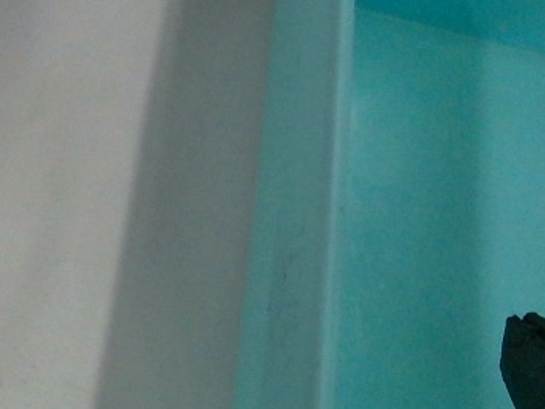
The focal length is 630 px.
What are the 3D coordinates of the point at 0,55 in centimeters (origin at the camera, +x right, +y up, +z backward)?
(-9.9, 5.5, -22.1)

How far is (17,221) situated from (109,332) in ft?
0.158

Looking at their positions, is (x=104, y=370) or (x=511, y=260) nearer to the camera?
(x=104, y=370)

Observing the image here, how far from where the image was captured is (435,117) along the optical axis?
272 millimetres

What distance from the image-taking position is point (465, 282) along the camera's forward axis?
25.1cm

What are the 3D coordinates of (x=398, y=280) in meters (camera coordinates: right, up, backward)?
(0.046, -0.028, -0.242)

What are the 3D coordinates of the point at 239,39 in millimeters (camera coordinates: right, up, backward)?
(-14, 67, -256)

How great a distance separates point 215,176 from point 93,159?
44mm

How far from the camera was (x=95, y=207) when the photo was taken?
0.214m

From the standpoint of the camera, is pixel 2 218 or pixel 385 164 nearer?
pixel 2 218

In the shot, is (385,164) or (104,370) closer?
(104,370)

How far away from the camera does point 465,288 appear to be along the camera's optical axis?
0.250 m

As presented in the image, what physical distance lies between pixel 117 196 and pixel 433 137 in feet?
0.435

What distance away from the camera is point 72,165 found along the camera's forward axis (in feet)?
0.709

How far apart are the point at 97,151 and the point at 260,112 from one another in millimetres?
66

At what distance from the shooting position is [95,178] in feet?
0.713

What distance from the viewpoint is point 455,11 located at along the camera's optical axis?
0.280 metres

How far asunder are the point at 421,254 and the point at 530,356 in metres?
0.146

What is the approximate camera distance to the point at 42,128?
217 millimetres

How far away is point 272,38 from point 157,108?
6.0 cm

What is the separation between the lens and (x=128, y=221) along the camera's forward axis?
0.216m
